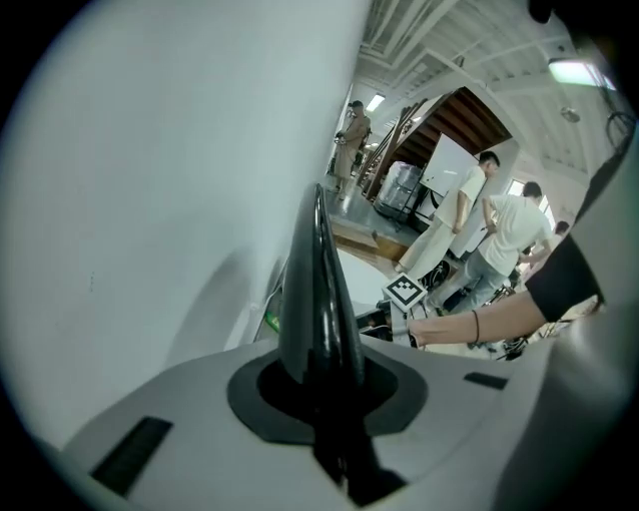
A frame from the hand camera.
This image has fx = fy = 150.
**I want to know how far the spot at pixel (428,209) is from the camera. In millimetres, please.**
2479 mm.

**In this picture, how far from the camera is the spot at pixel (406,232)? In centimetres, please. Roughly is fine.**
237 cm from the camera.

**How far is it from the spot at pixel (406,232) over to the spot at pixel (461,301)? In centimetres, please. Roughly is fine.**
147 cm or so.

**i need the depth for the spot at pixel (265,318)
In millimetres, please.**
Approximately 957 mm.

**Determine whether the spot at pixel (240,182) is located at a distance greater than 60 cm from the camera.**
no

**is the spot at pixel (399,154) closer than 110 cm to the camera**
no

